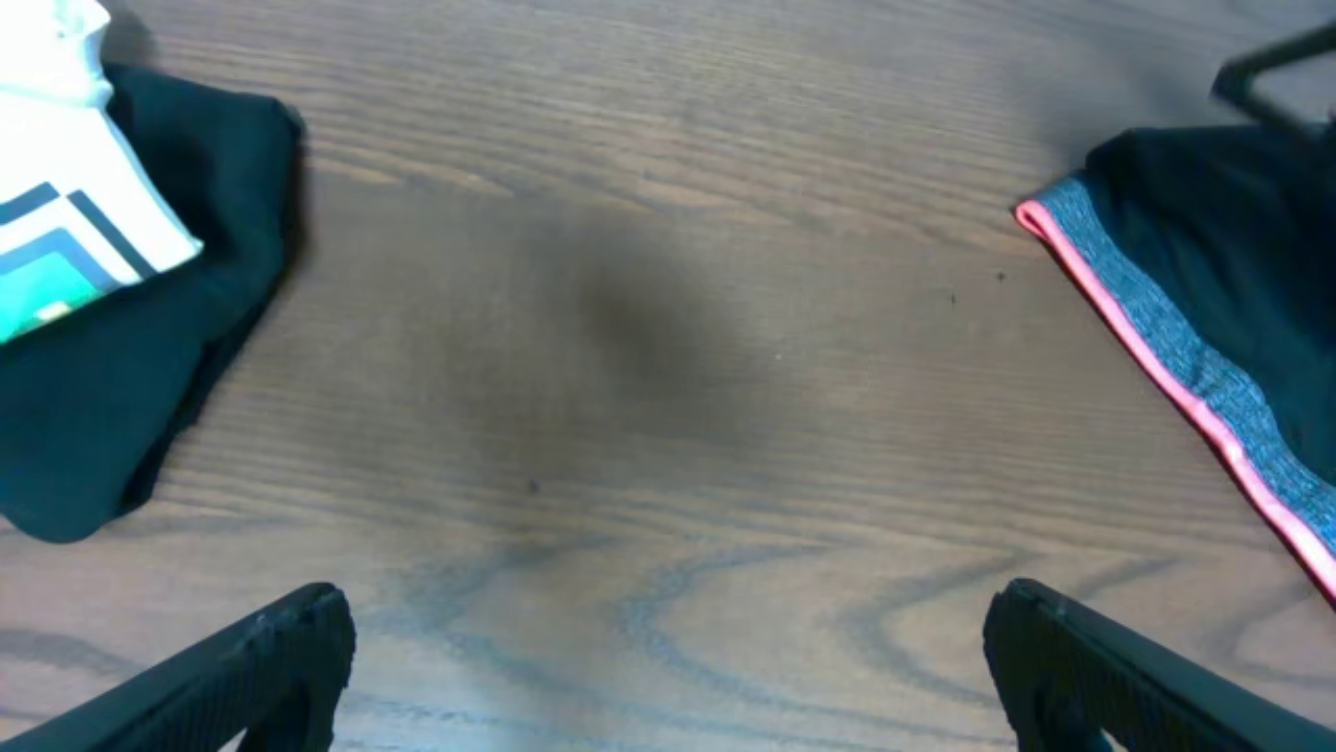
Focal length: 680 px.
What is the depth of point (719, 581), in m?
0.32
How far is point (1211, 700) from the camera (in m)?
0.06
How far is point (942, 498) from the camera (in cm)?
34.9
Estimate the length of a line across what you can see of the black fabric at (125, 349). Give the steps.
True size ≈ 21.5 cm
Edges: (53, 539), (225, 92)
Size in the image = sqrt((225 - 53)^2 + (539 - 92)^2) = 479 px
